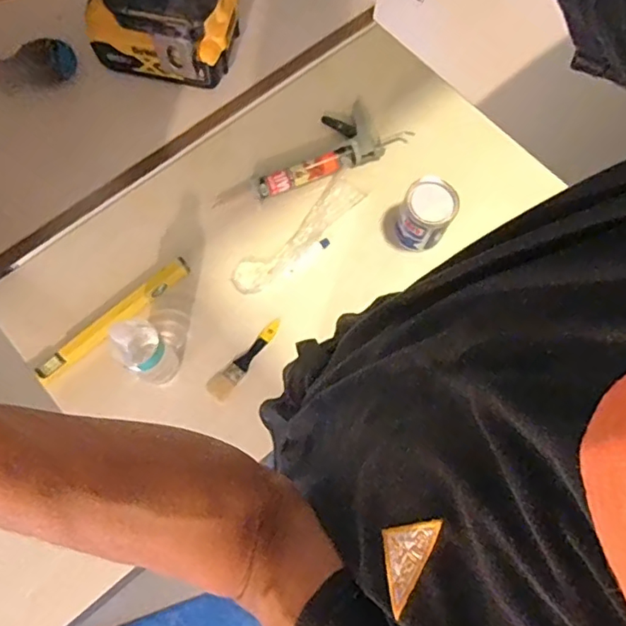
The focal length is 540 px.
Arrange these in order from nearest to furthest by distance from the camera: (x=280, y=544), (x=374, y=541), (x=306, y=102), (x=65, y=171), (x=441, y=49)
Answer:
(x=374, y=541)
(x=280, y=544)
(x=441, y=49)
(x=65, y=171)
(x=306, y=102)

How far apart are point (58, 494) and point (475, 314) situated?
0.668 feet

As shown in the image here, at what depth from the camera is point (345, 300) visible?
1.11 metres

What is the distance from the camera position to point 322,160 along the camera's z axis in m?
1.10

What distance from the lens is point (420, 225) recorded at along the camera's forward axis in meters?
1.01

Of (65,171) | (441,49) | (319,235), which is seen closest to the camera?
(441,49)

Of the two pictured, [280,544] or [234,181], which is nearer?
[280,544]

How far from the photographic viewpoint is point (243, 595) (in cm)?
29.8

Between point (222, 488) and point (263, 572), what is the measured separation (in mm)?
51

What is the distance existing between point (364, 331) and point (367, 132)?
31.06 inches

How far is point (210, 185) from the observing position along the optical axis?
109.8 centimetres

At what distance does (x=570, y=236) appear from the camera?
23.9 cm

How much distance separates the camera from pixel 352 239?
43.55 inches

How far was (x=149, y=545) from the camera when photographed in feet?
0.82

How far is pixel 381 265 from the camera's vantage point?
113.0 centimetres

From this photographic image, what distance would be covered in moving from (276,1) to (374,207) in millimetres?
630

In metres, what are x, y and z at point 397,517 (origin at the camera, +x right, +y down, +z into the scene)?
(0.040, 0.096, 0.252)

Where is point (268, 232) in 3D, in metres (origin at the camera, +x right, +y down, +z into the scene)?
(-0.094, -0.172, 1.140)

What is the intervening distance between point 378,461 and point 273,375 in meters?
0.73

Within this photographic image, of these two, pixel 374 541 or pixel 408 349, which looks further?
pixel 408 349

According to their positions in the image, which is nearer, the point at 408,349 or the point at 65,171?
the point at 408,349

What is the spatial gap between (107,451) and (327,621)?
0.418 feet

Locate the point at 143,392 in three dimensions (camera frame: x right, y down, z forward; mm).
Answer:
(-318, 149, 1005)
